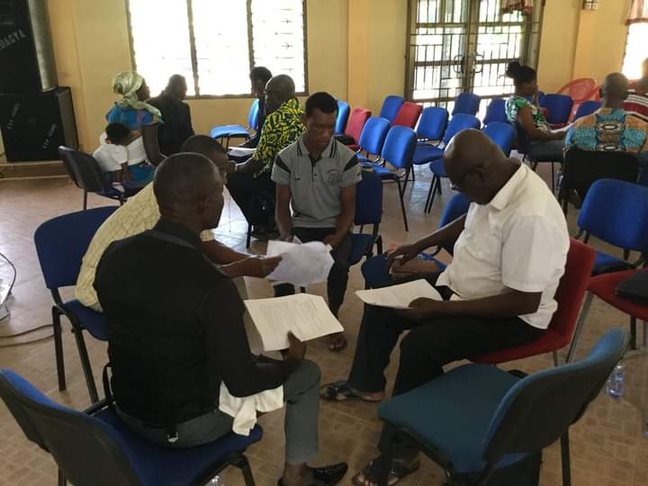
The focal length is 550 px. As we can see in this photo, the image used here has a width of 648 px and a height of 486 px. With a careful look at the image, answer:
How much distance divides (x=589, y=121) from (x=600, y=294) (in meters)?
2.05

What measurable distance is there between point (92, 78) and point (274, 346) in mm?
6266

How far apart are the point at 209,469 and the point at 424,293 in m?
1.09

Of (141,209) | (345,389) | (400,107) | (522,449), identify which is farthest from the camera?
(400,107)

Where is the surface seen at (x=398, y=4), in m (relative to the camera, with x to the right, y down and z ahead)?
(1.02, -3.27, 7.59)

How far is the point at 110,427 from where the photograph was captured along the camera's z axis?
1176 mm

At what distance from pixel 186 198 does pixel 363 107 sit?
6.67 meters

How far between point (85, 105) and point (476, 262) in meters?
6.31

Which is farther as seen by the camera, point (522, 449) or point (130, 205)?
point (130, 205)

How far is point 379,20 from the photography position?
24.8 feet

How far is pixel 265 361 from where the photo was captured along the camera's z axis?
1.78 metres

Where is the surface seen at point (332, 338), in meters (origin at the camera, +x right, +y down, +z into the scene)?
(0.05, 0.51, 2.96)

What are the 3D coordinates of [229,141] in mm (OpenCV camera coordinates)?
(-1272, -1369, 7465)

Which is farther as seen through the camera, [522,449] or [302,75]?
[302,75]

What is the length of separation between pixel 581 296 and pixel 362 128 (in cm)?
404

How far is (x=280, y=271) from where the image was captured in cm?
236

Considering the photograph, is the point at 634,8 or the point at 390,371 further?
the point at 634,8

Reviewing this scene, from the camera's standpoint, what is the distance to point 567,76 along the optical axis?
353 inches

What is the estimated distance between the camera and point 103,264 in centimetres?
141

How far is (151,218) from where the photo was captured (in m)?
2.04

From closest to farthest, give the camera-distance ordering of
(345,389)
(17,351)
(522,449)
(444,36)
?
(522,449) → (345,389) → (17,351) → (444,36)

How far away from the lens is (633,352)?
2.82m

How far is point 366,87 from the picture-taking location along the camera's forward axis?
7.72 metres
